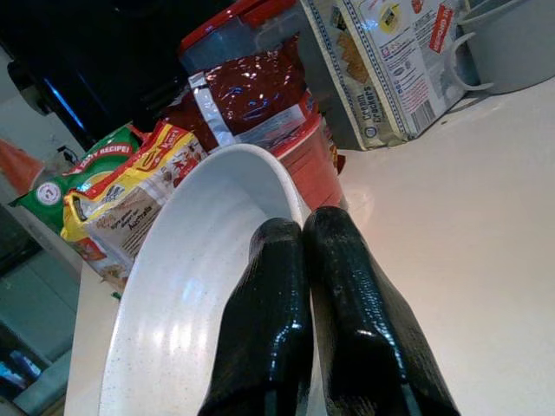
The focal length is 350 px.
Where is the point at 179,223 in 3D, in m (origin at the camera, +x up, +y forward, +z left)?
(-0.012, 0.223, 0.062)

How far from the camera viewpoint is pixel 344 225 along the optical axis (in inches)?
3.32

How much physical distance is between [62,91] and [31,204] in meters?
0.149

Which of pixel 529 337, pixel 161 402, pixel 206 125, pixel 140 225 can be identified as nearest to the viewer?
pixel 529 337

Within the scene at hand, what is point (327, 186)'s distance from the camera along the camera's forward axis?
298mm

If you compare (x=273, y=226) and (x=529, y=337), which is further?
(x=529, y=337)

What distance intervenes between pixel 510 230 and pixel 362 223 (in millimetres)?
110

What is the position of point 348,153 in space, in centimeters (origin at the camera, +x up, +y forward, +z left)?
(6.4, 44.3, -9.1)

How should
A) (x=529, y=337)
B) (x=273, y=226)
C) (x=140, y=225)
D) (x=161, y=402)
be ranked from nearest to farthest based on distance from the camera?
(x=273, y=226)
(x=529, y=337)
(x=161, y=402)
(x=140, y=225)

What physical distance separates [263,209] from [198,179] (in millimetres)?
45

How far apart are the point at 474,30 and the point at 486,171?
16.5 centimetres

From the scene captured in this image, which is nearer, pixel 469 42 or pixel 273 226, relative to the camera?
pixel 273 226

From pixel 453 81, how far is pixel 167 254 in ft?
1.126

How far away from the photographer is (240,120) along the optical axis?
37.0 centimetres

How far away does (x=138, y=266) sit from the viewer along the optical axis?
0.225 meters

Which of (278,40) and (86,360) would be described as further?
(278,40)

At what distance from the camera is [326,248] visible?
0.076 metres

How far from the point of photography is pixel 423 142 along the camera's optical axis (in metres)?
0.356

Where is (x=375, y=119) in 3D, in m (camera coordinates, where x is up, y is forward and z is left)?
(0.094, 0.384, -0.109)

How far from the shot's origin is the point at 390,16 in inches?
12.78

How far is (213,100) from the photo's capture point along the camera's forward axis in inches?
14.48

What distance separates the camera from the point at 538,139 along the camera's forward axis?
0.839 ft

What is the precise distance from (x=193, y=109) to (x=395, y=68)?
0.699 feet
